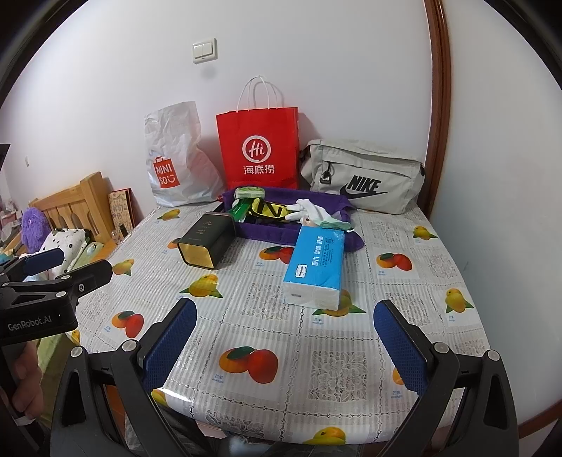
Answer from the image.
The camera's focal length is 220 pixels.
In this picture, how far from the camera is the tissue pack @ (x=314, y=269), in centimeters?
roughly 33.1 cm
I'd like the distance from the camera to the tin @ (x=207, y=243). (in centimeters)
roughly 39.2 cm
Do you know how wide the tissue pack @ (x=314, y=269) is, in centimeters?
roughly 8.5 cm
